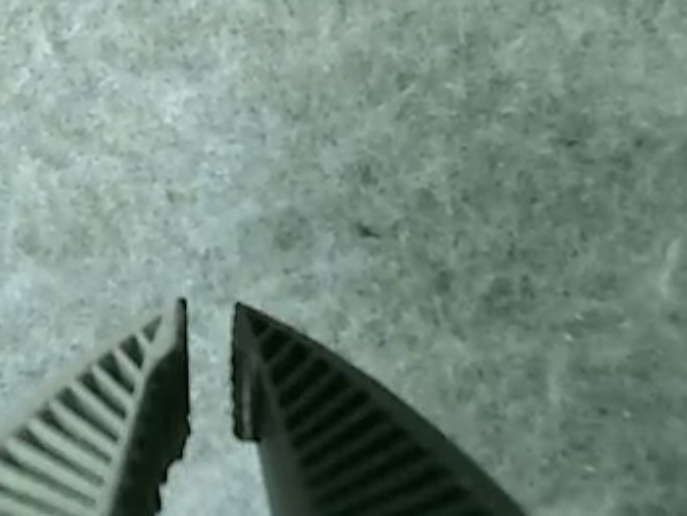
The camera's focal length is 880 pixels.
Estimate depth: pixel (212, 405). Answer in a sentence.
In camera coordinates, pixel (212, 405) has a depth of 6.4 in.
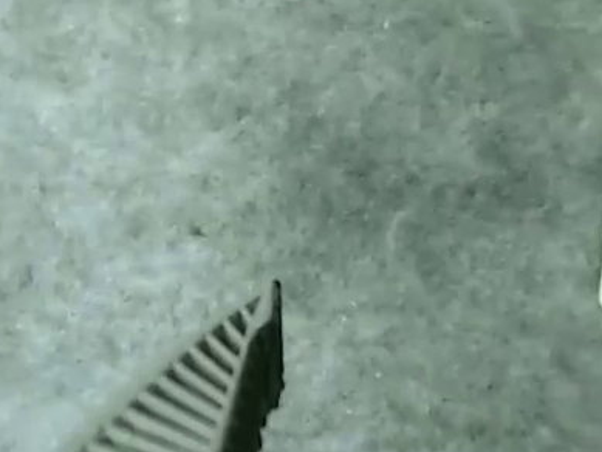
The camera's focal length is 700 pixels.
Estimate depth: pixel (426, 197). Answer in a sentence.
In camera coordinates, pixel (426, 197) has a depth of 6.2 in.
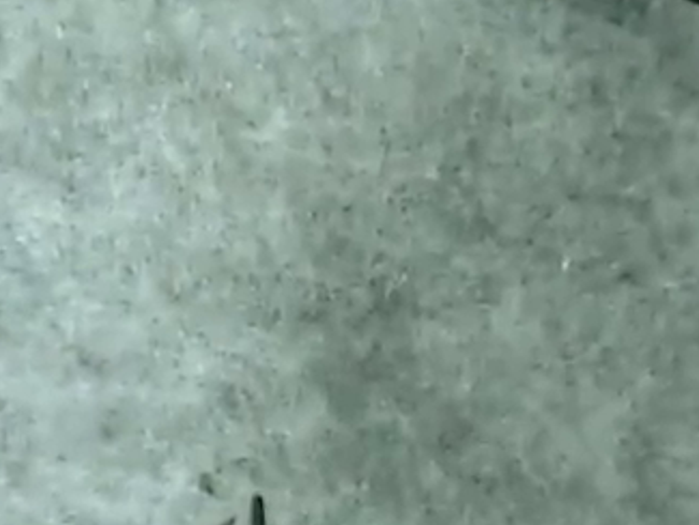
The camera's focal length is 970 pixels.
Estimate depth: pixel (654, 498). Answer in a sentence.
In camera coordinates, pixel (654, 498) has a depth of 6.2 in.
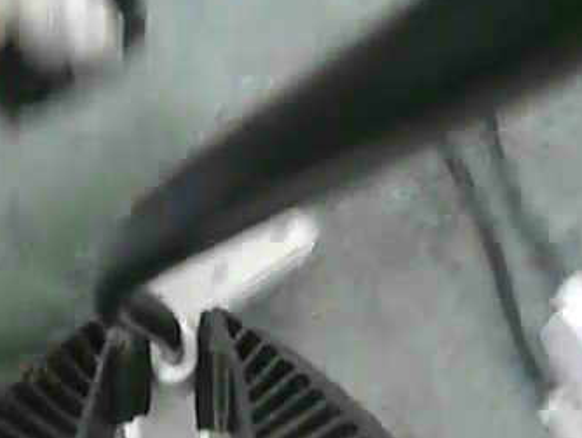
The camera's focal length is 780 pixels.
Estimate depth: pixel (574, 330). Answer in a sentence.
In camera coordinates, pixel (574, 330) has a depth of 10.1 in.
